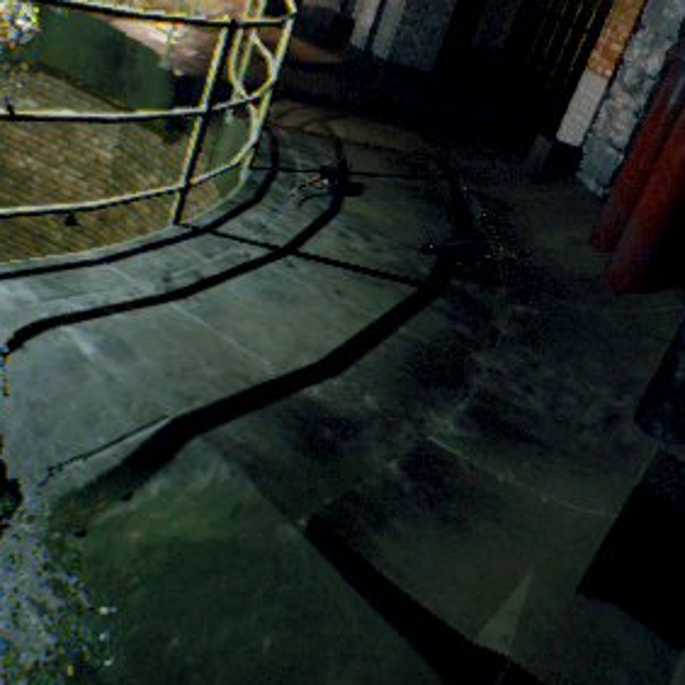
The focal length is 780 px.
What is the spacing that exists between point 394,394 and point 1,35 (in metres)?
7.58

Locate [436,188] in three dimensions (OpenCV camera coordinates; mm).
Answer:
(924, -1476, 7287)

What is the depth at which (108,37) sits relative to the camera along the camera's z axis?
859 centimetres

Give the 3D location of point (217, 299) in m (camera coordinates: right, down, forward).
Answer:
(-0.58, -0.23, 4.18)

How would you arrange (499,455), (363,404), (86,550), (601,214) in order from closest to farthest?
(86,550) < (499,455) < (363,404) < (601,214)

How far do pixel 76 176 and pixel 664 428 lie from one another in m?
7.95

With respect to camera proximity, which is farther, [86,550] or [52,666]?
[86,550]

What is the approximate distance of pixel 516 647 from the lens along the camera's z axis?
2.37 m

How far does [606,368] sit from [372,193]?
281cm

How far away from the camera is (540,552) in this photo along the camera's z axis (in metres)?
2.86

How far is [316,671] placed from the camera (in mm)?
2509

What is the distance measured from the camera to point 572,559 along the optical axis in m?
2.81

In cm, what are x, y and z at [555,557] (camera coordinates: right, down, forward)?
(79, 78, 283)

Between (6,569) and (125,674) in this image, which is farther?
(6,569)

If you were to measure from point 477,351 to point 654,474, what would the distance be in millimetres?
2126

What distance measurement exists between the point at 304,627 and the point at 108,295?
1.95 m

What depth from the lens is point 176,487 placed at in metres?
3.02

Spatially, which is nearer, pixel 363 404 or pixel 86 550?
pixel 86 550

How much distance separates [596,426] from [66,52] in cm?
742

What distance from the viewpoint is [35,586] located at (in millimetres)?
2741

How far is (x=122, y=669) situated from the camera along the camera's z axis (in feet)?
8.11

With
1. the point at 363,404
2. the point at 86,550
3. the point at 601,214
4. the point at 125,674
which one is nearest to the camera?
the point at 125,674

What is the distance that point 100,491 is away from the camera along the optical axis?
116 inches
